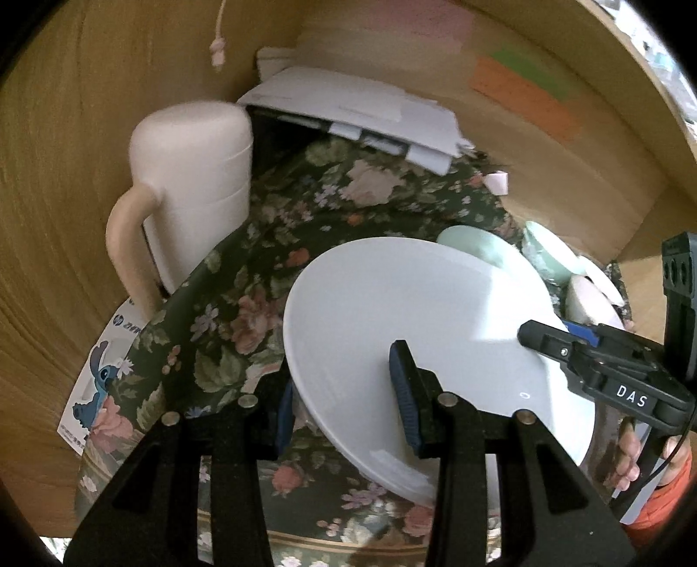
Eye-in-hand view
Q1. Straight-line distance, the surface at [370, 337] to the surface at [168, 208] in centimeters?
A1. 13.1 cm

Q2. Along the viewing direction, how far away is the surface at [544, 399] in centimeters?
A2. 12.3 cm

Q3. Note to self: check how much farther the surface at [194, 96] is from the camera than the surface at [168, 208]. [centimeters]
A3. 2.1 cm

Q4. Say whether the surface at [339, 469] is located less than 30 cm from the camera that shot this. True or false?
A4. true

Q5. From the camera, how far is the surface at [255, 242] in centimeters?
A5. 19.8 cm

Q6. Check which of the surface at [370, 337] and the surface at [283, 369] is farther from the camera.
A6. the surface at [370, 337]

